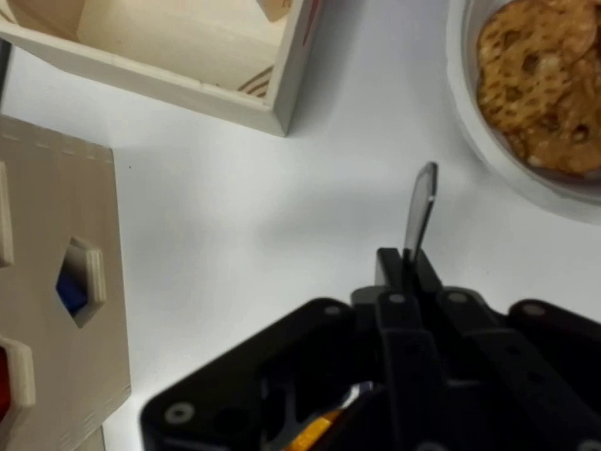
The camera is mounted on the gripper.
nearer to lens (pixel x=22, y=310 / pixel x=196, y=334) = pixel x=22, y=310
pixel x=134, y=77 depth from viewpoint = 20.7cm
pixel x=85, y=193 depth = 22.6cm
